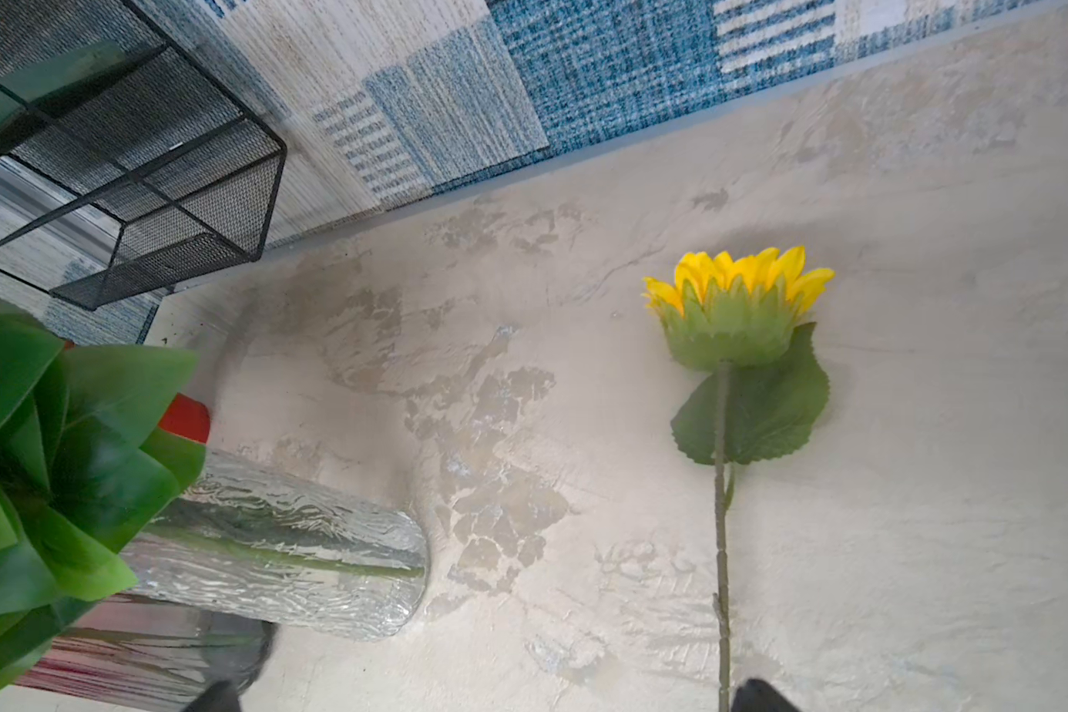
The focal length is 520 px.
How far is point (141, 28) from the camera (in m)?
0.420
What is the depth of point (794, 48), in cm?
35.6
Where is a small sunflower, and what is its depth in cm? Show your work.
Location: (734, 306)
Edges: (738, 259), (745, 366)
Span in pixels = sqrt((745 - 738)**2 + (366 - 259)**2) = 107 px
Actual span ~ 5.2 cm
Depth = focal length * actual span / span in pixels = 520 * 5.2 / 107 = 25.3 cm
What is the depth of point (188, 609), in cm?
35.1
